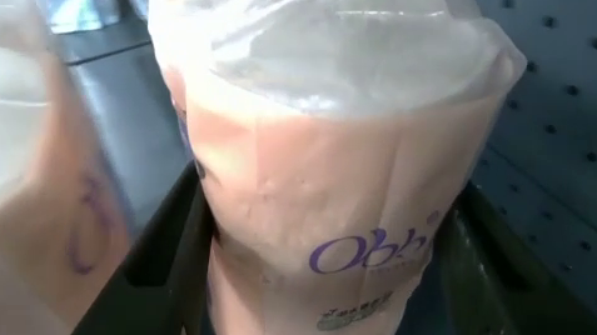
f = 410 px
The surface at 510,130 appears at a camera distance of 10in.
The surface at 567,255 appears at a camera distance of 10in.
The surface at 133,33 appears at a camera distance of 18in.
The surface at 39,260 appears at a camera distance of 3in.
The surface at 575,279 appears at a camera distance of 10in.
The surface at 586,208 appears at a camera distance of 9in.
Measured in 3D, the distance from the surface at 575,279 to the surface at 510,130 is 4in.
